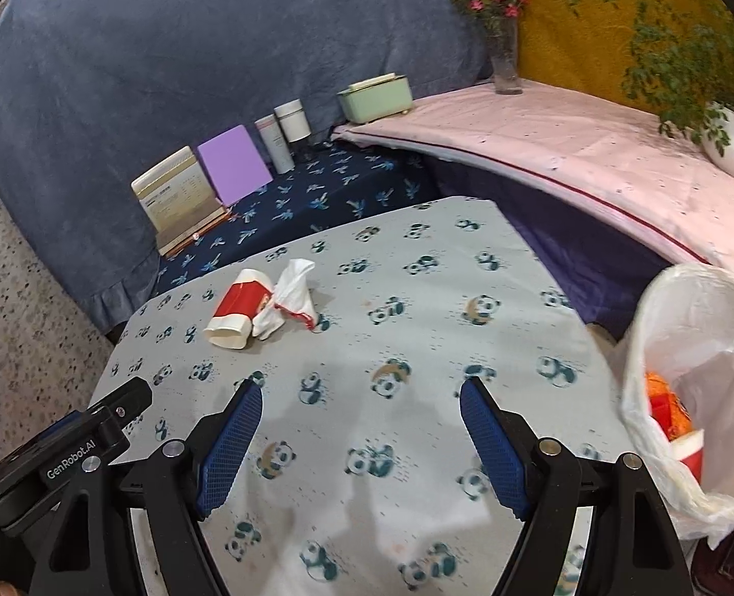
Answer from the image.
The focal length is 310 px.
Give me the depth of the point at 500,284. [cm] 28.8 cm from the camera.
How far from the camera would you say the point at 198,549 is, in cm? Looks like 4.0 cm.
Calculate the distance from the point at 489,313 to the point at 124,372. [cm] Estimated: 51.0 cm.
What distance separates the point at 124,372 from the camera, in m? I'd estimate 0.376 m.
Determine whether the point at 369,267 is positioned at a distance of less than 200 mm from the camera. No.
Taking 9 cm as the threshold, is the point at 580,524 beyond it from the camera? Yes.
